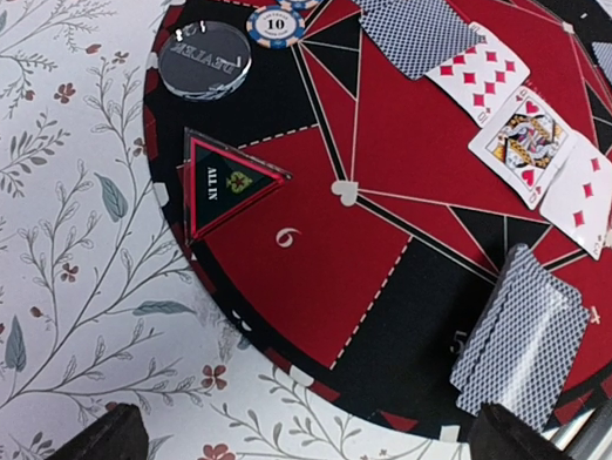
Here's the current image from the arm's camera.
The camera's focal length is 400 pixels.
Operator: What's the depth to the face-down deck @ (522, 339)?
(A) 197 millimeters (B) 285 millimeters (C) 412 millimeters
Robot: A
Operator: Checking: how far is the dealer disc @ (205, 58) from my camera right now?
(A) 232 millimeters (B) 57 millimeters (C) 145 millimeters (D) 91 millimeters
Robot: A
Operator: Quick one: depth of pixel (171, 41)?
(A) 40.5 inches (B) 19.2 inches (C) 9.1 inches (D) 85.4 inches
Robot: C
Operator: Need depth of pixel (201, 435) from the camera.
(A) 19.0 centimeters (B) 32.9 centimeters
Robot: A
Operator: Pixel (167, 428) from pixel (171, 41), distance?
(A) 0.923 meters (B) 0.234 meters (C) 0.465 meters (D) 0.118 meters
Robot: B
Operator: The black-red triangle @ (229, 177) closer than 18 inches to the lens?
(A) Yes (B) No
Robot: A
